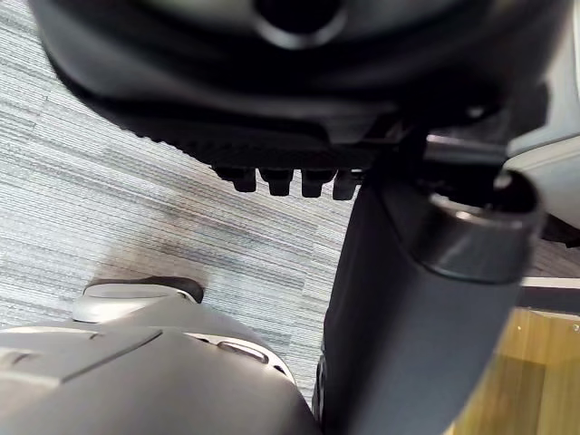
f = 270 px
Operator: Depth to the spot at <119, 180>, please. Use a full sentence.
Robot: The camera sees the spot at <119, 180> at a depth of 461 mm.
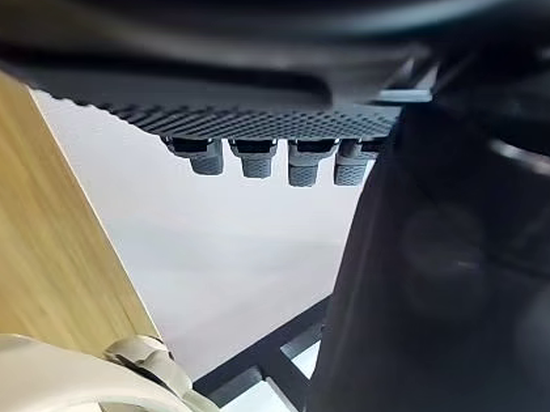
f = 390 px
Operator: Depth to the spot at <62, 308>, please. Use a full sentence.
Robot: The camera sees the spot at <62, 308> at a depth of 199 mm.
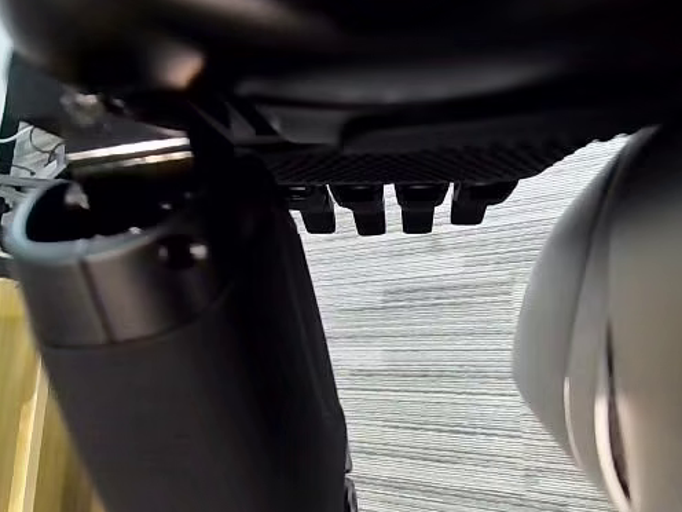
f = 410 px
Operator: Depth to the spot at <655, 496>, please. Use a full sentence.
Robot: The camera sees the spot at <655, 496> at a depth of 87 mm.
